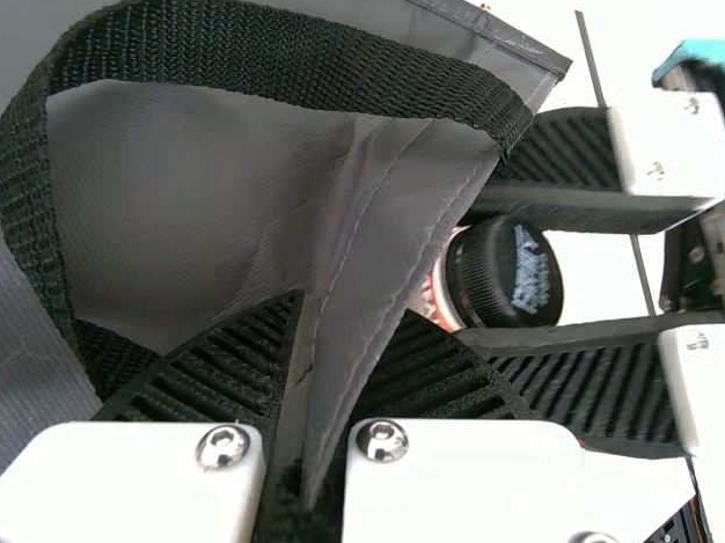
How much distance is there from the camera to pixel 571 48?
512 mm

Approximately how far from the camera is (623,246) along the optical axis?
0.519 meters

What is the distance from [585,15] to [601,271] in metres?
0.310

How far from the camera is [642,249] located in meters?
0.537

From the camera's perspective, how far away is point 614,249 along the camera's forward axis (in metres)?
0.508

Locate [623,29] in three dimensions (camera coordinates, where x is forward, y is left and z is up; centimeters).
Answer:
(57.3, -33.8, 31.3)

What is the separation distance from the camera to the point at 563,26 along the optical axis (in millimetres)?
509

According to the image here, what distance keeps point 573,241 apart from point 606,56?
25.6 centimetres

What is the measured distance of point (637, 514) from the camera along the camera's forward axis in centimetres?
47.0

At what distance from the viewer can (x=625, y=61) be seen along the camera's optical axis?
0.567 meters

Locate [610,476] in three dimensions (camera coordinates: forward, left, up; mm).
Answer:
(458, -253, -208)

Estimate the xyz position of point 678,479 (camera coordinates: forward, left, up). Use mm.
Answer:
(514, -360, -237)

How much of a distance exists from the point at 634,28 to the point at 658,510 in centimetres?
59.0

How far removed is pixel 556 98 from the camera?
0.488 m

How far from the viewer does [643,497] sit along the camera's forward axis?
1.569 feet

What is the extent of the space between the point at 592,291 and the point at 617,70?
293mm
